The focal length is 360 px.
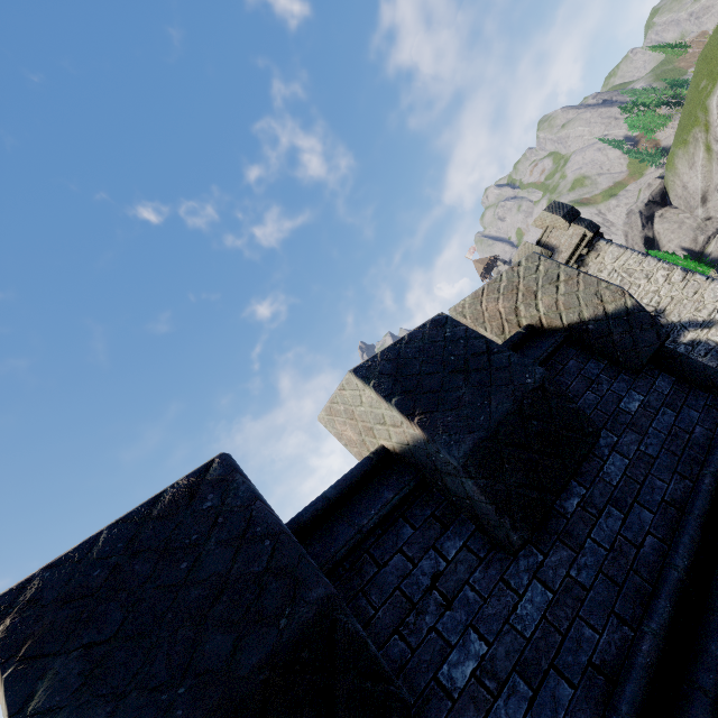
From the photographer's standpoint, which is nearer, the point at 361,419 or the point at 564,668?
the point at 564,668

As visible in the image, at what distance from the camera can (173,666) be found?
5.52 ft

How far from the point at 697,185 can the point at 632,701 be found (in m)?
88.6

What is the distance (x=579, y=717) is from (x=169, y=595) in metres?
2.35

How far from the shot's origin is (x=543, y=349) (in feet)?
13.3

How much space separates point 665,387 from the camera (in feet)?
12.6

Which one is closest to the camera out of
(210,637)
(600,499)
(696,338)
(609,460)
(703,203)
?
(210,637)

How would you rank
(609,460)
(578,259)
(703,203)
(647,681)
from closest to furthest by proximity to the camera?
(647,681) < (609,460) < (578,259) < (703,203)

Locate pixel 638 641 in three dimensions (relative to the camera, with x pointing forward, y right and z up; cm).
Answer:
(223, 174, -175)

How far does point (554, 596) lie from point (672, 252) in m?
89.6

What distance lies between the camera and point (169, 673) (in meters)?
1.67

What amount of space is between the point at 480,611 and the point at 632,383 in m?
2.98

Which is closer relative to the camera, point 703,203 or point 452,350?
point 452,350

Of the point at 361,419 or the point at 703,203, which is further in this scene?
the point at 703,203

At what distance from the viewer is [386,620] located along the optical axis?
2273mm

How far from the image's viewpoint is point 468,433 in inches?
106

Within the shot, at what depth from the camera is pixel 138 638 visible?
5.74ft

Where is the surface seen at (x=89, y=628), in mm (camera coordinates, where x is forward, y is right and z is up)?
(1771, -1331, -1331)

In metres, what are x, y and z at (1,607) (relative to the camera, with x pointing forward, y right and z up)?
(1.82, -1.81, -1.26)

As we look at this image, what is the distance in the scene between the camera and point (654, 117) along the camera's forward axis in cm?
6962

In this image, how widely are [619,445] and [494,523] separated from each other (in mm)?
1669

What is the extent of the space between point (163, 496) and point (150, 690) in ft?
3.09

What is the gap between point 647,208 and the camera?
71.5 meters
